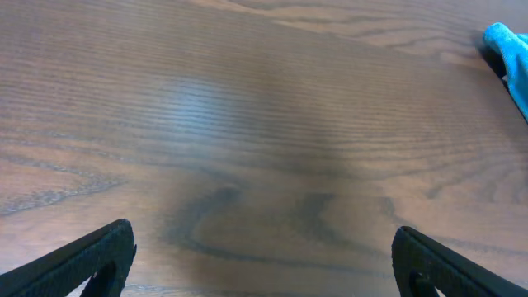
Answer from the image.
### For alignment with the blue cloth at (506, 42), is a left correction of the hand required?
Nope.

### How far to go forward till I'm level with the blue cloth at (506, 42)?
Still 28.4cm.

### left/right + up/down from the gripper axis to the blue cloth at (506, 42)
Shift 30.2cm right and 5.3cm up.

